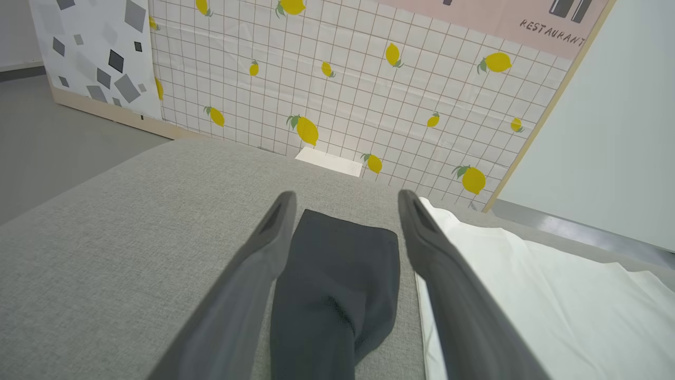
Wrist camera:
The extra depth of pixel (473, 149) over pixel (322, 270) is 56.7 cm.
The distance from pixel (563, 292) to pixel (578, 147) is 89.4 cm.
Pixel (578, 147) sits 87.8 cm from the camera.
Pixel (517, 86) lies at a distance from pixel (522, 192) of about 49.2 cm.
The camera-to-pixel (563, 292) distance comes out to 26.5 cm.
